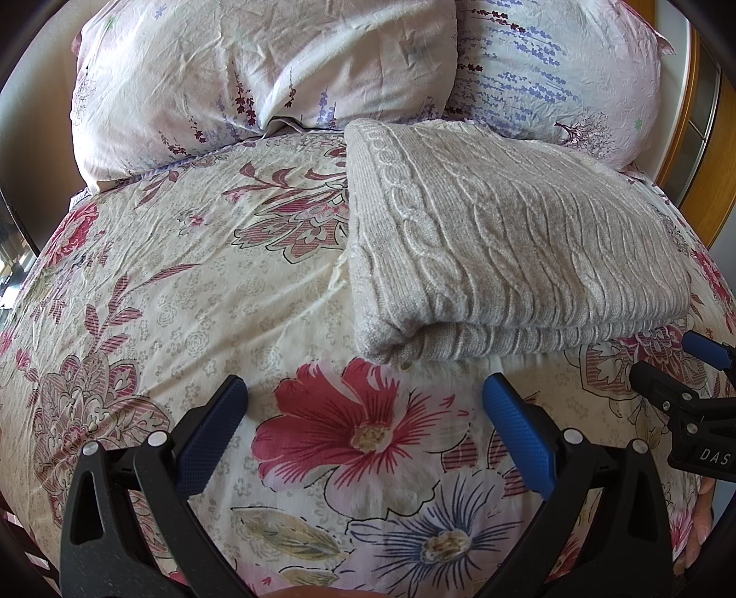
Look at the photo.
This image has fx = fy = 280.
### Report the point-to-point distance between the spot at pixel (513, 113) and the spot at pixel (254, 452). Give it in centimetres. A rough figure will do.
About 41 centimetres apart.

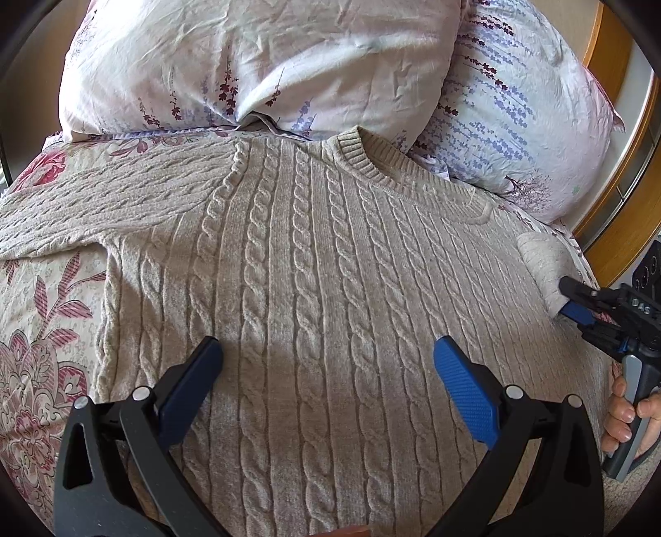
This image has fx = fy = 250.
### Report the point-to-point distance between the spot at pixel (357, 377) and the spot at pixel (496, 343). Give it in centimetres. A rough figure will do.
About 11 centimetres apart.

